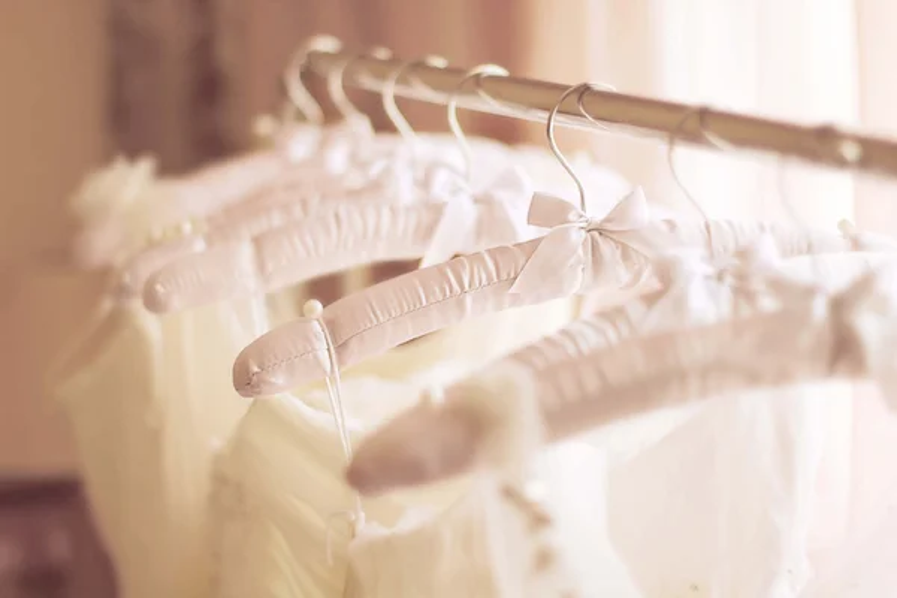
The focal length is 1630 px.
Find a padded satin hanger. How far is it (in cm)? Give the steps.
Pixel: (507, 281)
Edge pixels: (238, 358), (888, 241)
Size in pixels = √((888 - 238)² + (358 - 241)²) = 660 px
True size ≈ 35.0 cm
Depth = focal length · true size / size in pixels = 1630 · 35.0 / 660 = 86.4 cm
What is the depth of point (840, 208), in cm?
106.8
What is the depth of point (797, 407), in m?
0.832
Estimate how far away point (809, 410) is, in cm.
83.8
